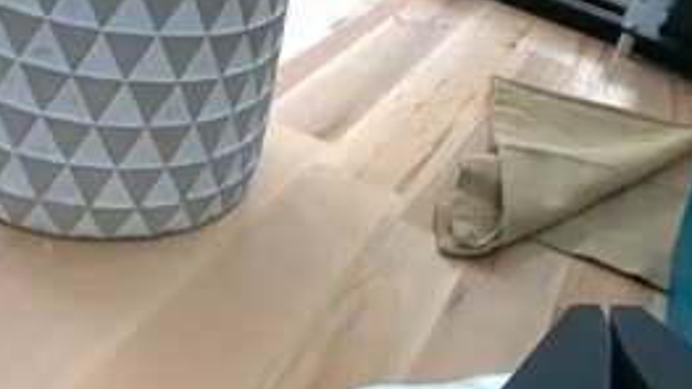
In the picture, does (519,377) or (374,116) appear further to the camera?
(374,116)

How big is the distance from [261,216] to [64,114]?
0.097m

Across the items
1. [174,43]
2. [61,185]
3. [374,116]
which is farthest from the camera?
[374,116]

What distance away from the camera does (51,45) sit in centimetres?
30.3

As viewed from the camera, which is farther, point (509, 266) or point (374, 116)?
point (374, 116)

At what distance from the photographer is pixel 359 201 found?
41.0 centimetres

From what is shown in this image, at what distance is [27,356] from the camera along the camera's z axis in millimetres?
297

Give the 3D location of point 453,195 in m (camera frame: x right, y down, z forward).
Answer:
(0.055, 0.001, 0.430)

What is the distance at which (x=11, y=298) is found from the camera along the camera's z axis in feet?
1.039

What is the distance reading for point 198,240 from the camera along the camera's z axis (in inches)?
14.22

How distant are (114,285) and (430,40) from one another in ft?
1.104

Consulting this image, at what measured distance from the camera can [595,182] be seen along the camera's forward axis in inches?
17.26

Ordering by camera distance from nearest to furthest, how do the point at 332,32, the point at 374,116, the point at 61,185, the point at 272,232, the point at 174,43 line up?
the point at 174,43, the point at 61,185, the point at 272,232, the point at 374,116, the point at 332,32

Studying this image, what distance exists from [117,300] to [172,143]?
0.194ft

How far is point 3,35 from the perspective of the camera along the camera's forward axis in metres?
0.305

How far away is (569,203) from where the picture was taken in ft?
1.374

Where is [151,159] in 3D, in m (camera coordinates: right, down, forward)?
(-0.067, -0.013, 0.332)

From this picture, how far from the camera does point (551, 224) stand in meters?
0.416

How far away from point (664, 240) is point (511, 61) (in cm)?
22.0

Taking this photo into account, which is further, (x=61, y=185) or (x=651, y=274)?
(x=651, y=274)

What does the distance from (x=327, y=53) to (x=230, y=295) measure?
24.4cm

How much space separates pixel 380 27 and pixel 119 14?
1.076 feet

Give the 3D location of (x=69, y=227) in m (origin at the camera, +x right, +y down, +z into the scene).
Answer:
(-0.098, 0.012, 0.343)
